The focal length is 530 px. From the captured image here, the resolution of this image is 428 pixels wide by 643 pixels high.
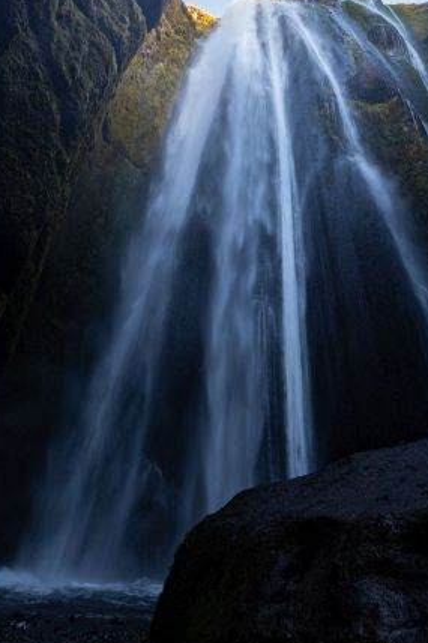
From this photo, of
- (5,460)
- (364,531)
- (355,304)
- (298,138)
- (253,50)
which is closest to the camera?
(364,531)

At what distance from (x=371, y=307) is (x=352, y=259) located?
3.88 feet

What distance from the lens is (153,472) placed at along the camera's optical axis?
32.8 ft

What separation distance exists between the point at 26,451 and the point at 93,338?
2.38 m

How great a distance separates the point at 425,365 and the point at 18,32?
896 centimetres

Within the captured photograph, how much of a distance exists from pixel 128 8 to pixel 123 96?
2378 millimetres

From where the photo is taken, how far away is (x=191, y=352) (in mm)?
10950

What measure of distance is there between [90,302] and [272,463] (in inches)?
179

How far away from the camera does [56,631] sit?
4.56 metres

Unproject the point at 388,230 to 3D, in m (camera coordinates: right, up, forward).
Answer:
(3.91, 2.05, 11.78)

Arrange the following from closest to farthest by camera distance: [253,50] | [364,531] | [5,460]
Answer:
[364,531] → [5,460] → [253,50]

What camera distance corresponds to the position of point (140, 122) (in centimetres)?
1247

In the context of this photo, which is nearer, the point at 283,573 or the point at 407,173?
the point at 283,573

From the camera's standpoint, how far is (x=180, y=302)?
11.3m

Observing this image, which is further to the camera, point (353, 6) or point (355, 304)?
point (353, 6)

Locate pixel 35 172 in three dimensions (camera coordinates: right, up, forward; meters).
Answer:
(-2.56, 2.15, 7.49)

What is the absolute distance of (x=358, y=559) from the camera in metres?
3.10

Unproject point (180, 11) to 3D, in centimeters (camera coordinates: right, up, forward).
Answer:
(-105, 986, 1644)

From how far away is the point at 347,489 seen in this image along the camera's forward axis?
444 centimetres

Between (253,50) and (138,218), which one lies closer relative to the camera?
(138,218)

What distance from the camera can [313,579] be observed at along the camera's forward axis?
3.18 meters

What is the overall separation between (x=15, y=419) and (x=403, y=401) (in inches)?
278

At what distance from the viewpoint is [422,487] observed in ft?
12.8
